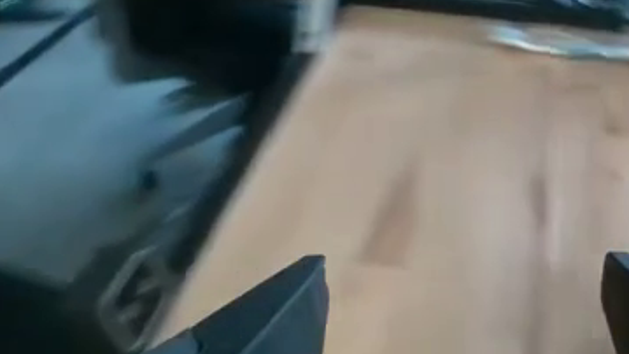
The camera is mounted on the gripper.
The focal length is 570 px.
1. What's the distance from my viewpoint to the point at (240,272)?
38.3 cm
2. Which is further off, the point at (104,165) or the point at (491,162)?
the point at (104,165)
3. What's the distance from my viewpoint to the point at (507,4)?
58.7 cm
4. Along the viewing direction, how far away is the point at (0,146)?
193.1 cm
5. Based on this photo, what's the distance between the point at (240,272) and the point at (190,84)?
103.6 cm
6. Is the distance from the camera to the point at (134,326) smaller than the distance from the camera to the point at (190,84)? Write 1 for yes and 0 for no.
1
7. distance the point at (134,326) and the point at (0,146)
181.3 cm
